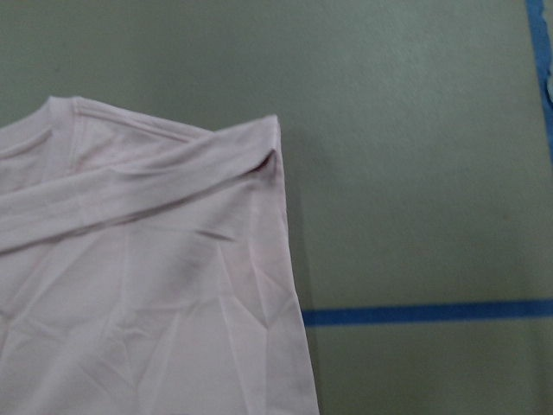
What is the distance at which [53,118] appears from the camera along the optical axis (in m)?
0.283

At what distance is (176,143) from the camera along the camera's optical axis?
0.265m

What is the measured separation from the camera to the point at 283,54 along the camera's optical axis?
264mm

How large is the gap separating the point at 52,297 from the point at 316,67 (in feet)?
0.745

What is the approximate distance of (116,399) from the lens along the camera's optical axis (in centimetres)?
24.2

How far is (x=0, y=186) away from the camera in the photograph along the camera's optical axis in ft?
0.922

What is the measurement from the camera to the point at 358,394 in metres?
0.222

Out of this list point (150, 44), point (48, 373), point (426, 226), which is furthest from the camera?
point (150, 44)

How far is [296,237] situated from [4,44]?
0.269 m

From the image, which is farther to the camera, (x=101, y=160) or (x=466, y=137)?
(x=101, y=160)

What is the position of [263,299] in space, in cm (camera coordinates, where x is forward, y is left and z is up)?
(23.9, 0.9, -5.6)

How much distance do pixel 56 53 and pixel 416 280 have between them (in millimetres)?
295

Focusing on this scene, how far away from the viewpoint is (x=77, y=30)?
0.965ft

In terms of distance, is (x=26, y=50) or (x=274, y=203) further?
(x=26, y=50)

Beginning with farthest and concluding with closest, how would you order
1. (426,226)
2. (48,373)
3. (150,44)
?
(150,44) → (48,373) → (426,226)

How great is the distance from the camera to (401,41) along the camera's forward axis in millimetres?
251

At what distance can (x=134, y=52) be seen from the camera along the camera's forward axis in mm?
282

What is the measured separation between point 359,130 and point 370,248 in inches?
2.85

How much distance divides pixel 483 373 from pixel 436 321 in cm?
3.5

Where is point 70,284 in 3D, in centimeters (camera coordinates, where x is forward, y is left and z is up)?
(25.8, 13.4, -5.0)

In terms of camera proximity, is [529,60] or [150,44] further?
[150,44]

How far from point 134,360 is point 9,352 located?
0.088 meters

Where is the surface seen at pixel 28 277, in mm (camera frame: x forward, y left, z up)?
(264, 164, -47)
